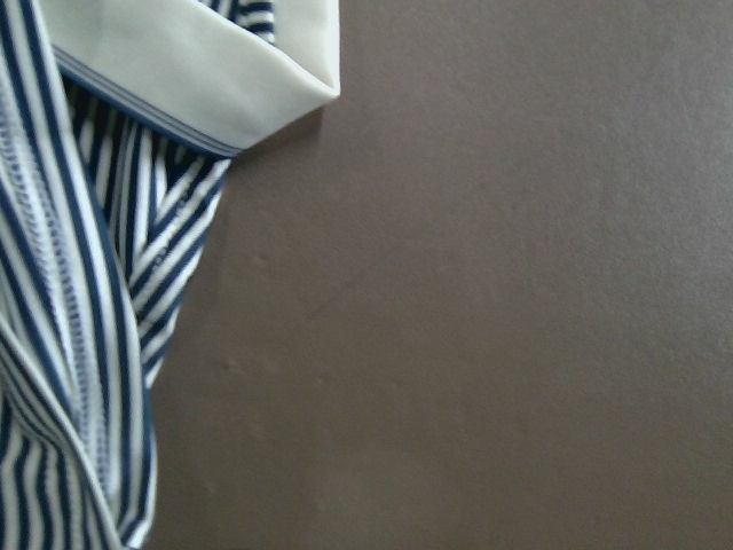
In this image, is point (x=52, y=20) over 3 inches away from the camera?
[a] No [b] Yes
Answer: [b]
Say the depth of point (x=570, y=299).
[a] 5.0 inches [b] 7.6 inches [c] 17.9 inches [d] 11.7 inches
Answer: [b]
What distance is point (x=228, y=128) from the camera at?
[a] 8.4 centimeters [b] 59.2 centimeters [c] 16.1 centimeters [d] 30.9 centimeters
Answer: [c]
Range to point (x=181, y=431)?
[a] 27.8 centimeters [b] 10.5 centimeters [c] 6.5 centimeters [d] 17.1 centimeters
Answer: [d]
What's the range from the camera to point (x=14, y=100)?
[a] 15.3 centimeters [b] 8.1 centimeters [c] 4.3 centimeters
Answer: [a]
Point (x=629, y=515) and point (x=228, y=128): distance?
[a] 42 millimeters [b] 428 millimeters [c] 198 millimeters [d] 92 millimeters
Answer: [c]
